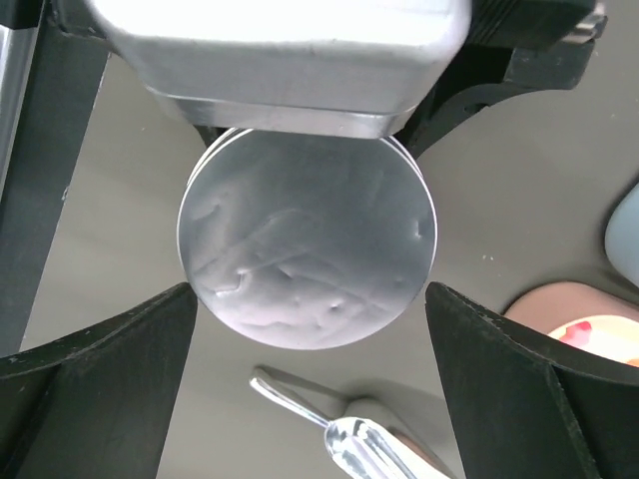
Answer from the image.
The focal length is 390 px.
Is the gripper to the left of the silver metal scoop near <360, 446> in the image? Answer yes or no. yes
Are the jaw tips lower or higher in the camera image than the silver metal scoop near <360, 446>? higher
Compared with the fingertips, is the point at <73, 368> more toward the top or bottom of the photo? bottom
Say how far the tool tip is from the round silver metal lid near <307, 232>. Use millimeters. 37 mm
